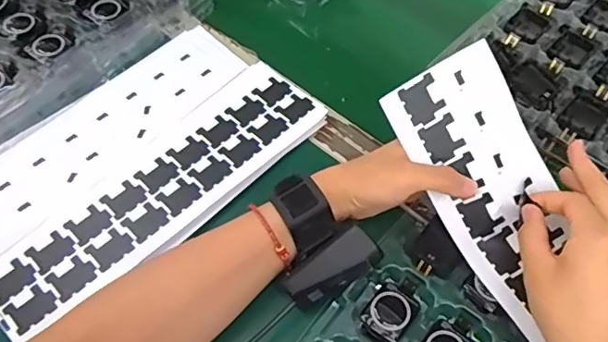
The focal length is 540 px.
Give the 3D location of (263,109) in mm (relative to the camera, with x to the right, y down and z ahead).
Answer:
(-37, -57, 499)

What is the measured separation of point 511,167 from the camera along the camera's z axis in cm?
37.5

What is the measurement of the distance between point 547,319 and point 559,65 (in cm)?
25.5

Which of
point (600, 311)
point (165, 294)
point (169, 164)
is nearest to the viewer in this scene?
point (600, 311)

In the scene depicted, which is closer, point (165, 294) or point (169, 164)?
point (165, 294)

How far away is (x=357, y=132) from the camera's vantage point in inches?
19.59

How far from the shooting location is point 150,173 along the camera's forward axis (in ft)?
1.517

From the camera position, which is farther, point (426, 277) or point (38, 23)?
point (38, 23)

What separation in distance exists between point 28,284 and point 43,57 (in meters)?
0.209

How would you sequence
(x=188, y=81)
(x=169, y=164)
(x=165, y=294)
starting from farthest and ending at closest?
1. (x=188, y=81)
2. (x=169, y=164)
3. (x=165, y=294)

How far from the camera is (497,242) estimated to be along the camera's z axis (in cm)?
39.8

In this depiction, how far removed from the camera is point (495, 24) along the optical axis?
49.2 cm

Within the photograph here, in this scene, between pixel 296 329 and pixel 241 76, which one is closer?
pixel 296 329

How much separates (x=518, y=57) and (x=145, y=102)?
342 millimetres

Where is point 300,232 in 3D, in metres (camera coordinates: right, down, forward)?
(-0.002, 0.044, 0.391)

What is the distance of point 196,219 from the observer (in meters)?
0.435

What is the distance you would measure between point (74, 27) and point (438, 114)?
0.351m

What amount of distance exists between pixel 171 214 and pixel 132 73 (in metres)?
0.168

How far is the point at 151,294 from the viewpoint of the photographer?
35.4 centimetres

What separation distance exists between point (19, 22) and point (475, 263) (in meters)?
0.470

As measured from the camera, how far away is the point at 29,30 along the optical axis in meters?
0.522

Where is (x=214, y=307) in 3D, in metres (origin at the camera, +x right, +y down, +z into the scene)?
(-0.061, 0.093, 0.371)

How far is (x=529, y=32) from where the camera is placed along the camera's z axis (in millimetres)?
489
